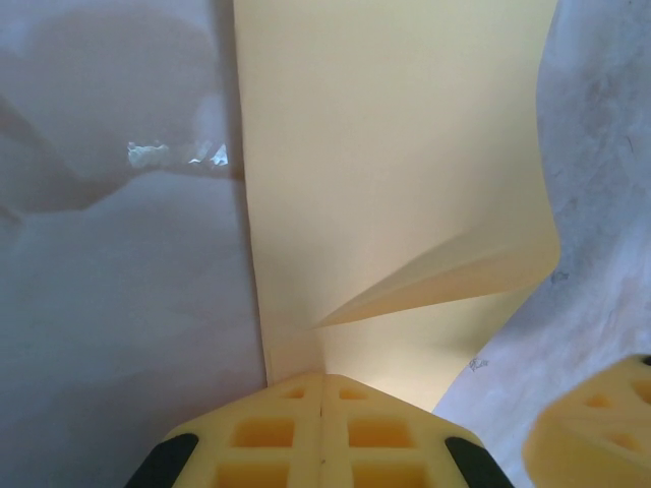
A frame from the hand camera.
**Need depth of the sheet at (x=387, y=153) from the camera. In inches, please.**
Around 3.5 inches

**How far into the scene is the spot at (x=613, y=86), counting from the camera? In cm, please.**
Around 14.5 centimeters

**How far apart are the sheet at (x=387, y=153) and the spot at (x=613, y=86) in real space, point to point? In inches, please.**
Around 4.5 inches

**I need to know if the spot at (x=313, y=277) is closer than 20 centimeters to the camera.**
Yes

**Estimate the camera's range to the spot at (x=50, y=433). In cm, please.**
Around 6.4 centimeters

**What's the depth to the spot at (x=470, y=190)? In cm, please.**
Around 11.0 centimeters

